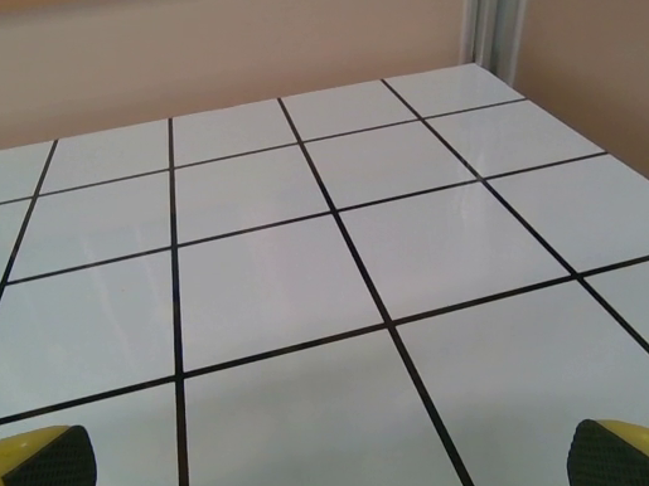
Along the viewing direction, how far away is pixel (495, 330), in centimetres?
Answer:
22.9 cm.
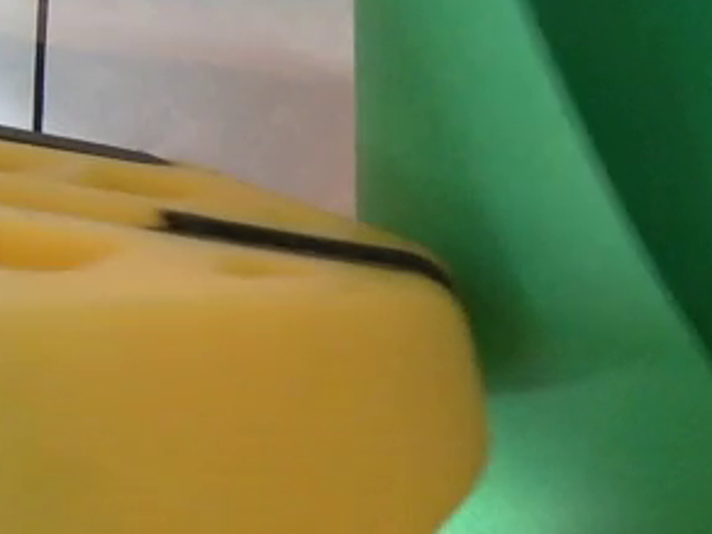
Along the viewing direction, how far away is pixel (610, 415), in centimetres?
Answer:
8.1 cm.
